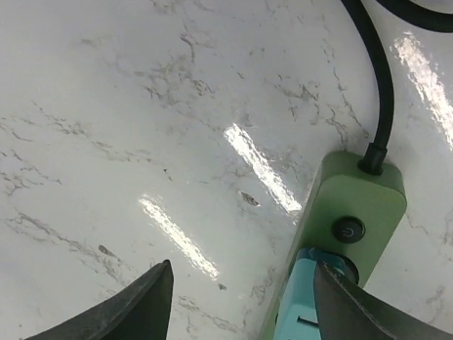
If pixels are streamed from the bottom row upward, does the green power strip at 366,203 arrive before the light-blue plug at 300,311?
no
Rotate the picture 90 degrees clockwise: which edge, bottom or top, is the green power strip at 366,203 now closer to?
bottom
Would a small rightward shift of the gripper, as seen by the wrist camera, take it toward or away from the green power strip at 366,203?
toward
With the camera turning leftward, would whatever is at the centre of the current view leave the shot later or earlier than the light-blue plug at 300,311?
later
